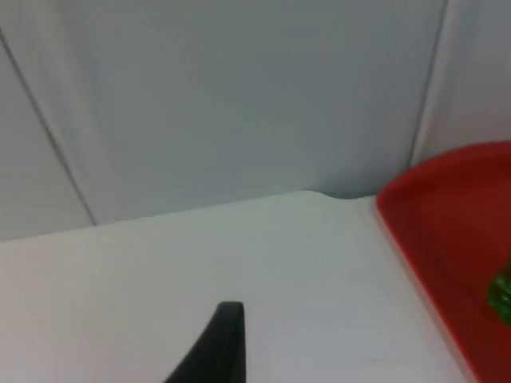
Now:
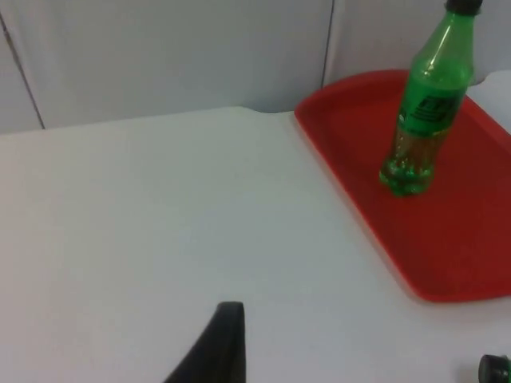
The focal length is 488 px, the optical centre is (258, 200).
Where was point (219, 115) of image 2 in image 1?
[286, 204]
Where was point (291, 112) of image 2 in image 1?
[371, 198]
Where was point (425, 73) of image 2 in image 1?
out of view
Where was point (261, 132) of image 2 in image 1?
[336, 228]
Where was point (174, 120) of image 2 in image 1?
[235, 213]
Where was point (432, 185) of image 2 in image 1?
out of view
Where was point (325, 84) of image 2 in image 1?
[413, 162]
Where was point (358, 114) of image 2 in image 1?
[455, 201]
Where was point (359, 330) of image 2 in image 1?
out of view
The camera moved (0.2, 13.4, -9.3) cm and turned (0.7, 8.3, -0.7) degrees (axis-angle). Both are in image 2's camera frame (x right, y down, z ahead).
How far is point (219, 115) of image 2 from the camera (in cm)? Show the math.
Match in image 1: (286, 204)
Lens distortion: small
Corrected for the turn = (286, 204) rotated by (-0.7, -8.3, 0.7) degrees = (215, 210)
Parallax in y = 210 - 115 = 95 px
Pixels from centre = 210 - 200 = 10 px
Depth = (focal length × move down - pixels from centre × move ahead) / parallax = (488 × 13.4 - 10 × (-9.3)) / 95 = (6539.2 - (-93)) / 95 = 6632.2 / 95 = 69.8 cm
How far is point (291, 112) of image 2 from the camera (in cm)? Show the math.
Match in image 1: (371, 198)
Lens distortion: small
Corrected for the turn = (371, 198) rotated by (-0.7, -8.3, 0.7) degrees = (298, 205)
Parallax in y = 205 - 112 = 93 px
Pixels from centre = 205 - 200 = 5 px
Depth = (focal length × move down - pixels from centre × move ahead) / parallax = (488 × 13.4 - 5 × (-9.3)) / 93 = (6539.2 - (-46.5)) / 93 = 6585.7 / 93 = 70.8 cm
